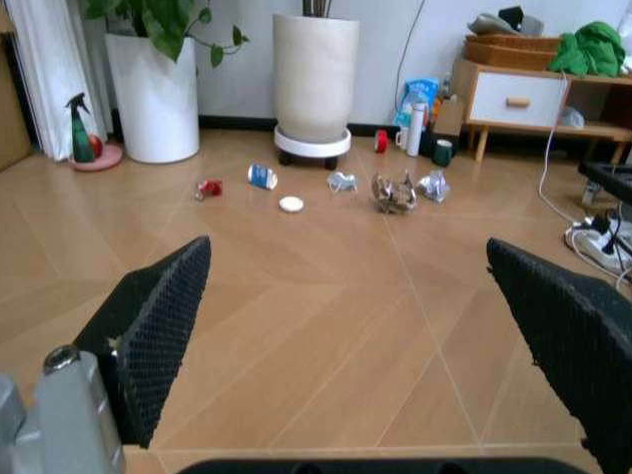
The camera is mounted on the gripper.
Let me know the depth of point (426, 188). Measure in millimetres. Format: JSON
Answer:
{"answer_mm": 1463}
Along the viewing direction, how far away is point (342, 193), in millimetres? Format: JSON
Answer:
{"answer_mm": 1438}
distance from point (54, 212) to point (612, 244), in millimetres? Format: JSON
Answer:
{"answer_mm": 1997}
What is the distance between the camera and point (246, 424), in millimetres? Format: JSON
Answer:
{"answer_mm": 627}
